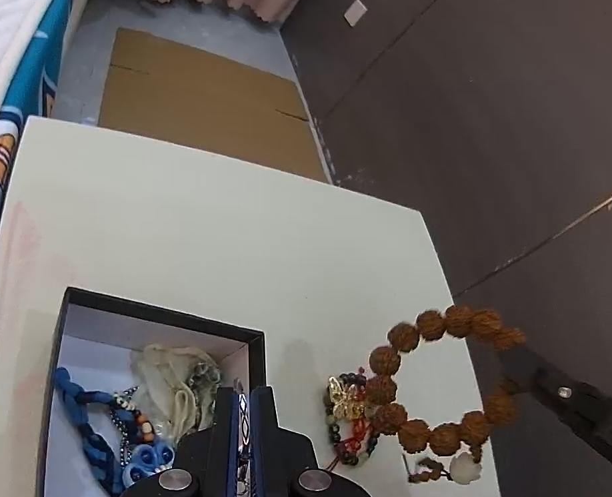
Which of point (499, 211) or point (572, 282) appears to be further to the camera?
point (499, 211)

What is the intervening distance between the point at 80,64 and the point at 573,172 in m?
1.20

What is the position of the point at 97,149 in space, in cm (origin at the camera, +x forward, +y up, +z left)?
(27.7, 7.9, 15.4)

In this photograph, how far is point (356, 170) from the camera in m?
1.19

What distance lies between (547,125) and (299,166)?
71.2cm

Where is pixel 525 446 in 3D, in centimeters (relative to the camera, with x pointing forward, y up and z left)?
(64.1, -35.6, -43.7)

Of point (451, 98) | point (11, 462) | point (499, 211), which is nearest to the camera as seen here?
point (11, 462)

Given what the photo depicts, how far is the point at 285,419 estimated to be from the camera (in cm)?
25.7

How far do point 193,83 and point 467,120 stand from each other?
2.560ft

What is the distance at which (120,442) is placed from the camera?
7.26 inches

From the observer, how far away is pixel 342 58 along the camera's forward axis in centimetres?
131.4

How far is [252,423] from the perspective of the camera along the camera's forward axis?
0.321 ft

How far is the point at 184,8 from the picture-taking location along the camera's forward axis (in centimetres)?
137.7

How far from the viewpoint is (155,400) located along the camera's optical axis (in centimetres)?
19.7

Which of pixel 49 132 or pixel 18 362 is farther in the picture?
pixel 49 132

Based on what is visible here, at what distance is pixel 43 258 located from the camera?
0.21 metres

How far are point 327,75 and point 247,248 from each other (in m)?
1.22

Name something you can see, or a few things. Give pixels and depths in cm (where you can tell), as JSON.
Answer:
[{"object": "thin silver ring bangle", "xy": [245, 429]}, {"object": "dark wall", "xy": [571, 95]}, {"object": "black jewelry box", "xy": [158, 335], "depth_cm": 20.1}, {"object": "small multicolored bead bracelet", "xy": [348, 416]}]
